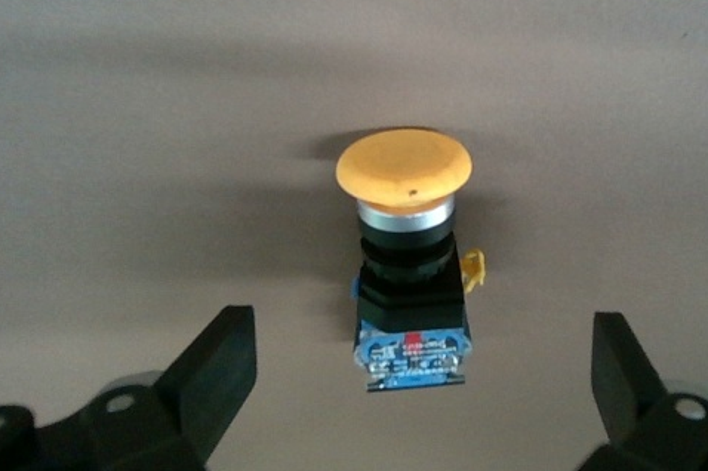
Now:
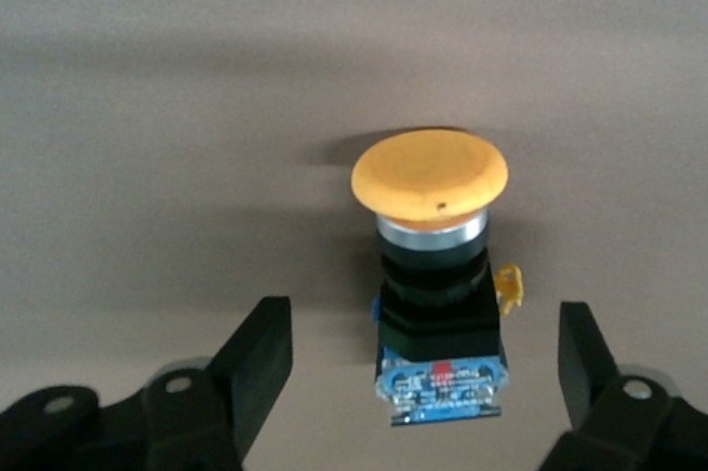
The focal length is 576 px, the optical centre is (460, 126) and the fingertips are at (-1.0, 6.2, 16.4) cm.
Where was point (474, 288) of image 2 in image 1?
[442, 266]
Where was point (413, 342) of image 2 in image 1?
[387, 315]
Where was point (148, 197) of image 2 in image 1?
[152, 185]
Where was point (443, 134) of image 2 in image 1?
[417, 133]
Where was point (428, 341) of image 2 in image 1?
[401, 314]
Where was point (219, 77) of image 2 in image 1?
[220, 80]
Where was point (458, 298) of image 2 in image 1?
[428, 275]
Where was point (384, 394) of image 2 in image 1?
[361, 362]
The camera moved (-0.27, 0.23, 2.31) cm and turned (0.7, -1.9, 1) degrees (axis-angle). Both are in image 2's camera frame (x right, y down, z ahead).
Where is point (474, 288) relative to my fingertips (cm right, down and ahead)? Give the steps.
Same point in image 1: (442, 266)
Lens distortion: small, but the parallax is too slight for a reliable depth
Estimated depth ~ 15.0 cm
Right of the camera = (x - centre x) * depth / focal length = (474 - 460) * 15.0 / 576 = 0.4 cm
Down from the camera = (y - centre y) * depth / focal length = (288 - 126) * 15.0 / 576 = 4.2 cm
From the fingertips = (right, down, depth) - fingertips = (0.4, 4.2, 15.0) - (-1.0, 6.2, 16.4) = (1.4, -2.0, -1.4) cm
Between the fingers? no
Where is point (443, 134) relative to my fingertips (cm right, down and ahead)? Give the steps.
Same point in image 1: (417, 133)
Lens distortion: small
Corrected for the turn = (417, 133) rotated by (-0.7, 1.9, -1) degrees = (436, 141)
Disparity in x = 436 - 443 = -7 px, too small to triangulate
Estimated depth ~ 15.5 cm
Right of the camera = (x - centre x) * depth / focal length = (443 - 460) * 15.5 / 576 = -0.5 cm
Down from the camera = (y - centre y) * depth / focal length = (134 - 126) * 15.5 / 576 = 0.2 cm
From the fingertips = (right, down, depth) - fingertips = (-0.5, 0.2, 15.5) - (-1.0, 6.2, 16.4) = (0.5, -6.0, -0.9) cm
Between the fingers? no
